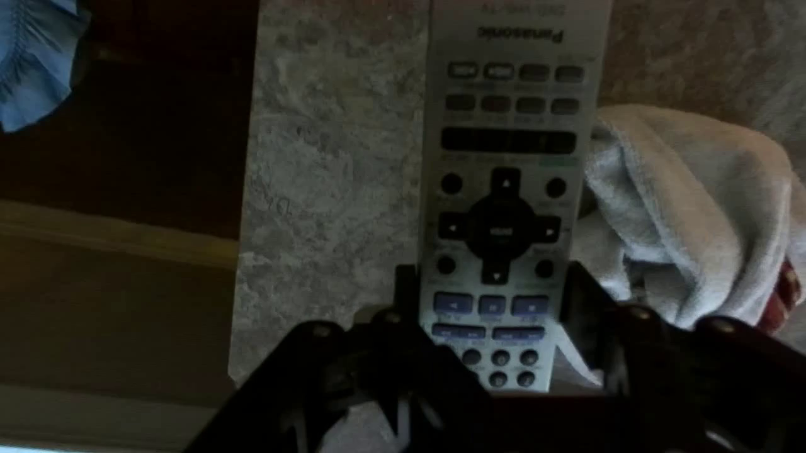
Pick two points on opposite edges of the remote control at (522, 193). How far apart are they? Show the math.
Physical size ≈ 4.7 cm
Edges: (421, 186), (579, 197)
Size in the image = √((579 − 421)² + (197 − 186)²) = 158 px
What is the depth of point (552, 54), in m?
0.125
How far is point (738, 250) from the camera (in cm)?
25.4
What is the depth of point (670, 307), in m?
0.269
